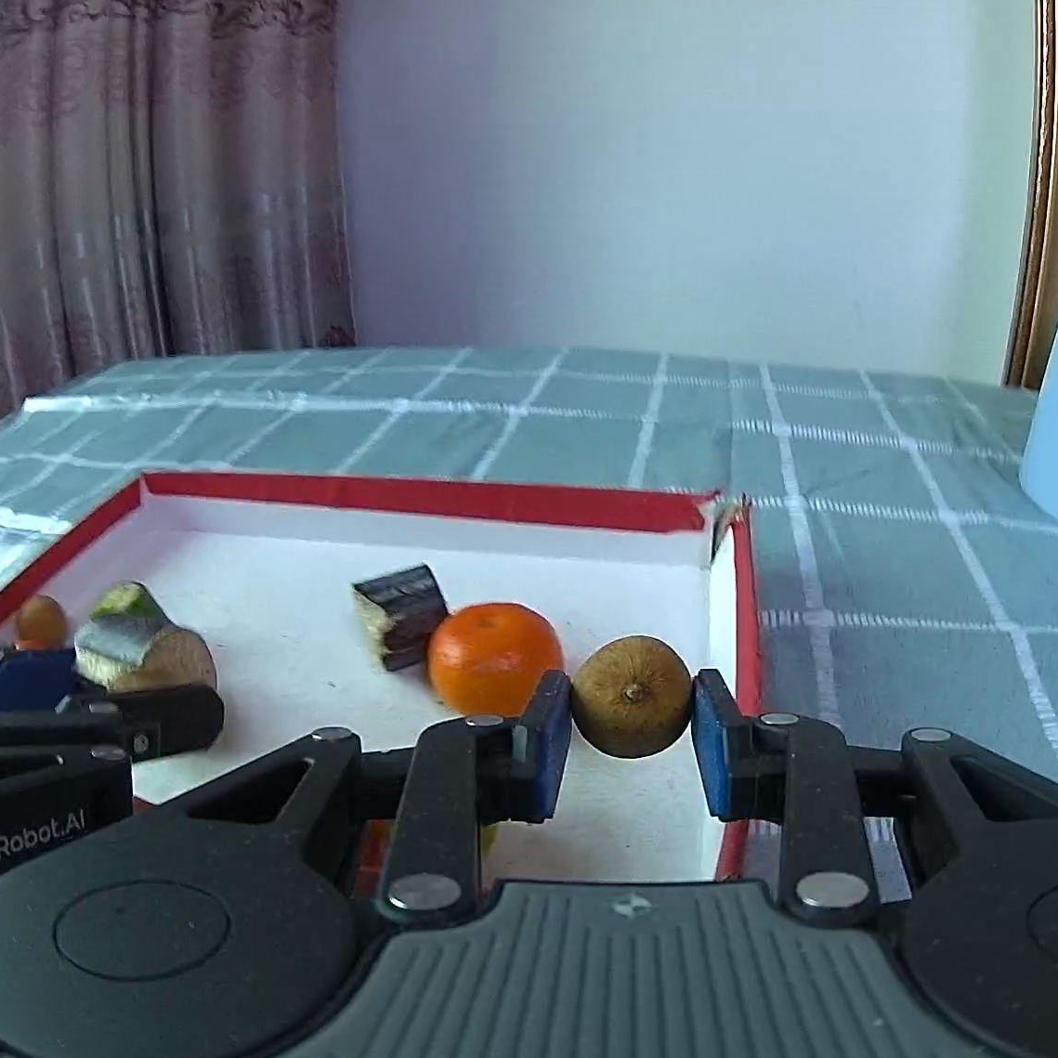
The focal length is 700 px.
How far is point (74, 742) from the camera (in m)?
0.10
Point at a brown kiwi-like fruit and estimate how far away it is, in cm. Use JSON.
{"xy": [629, 692], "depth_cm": 13.4}
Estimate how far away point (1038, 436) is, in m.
0.40
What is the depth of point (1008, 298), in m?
0.88
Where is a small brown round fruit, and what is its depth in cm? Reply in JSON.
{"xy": [41, 625], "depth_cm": 22.2}
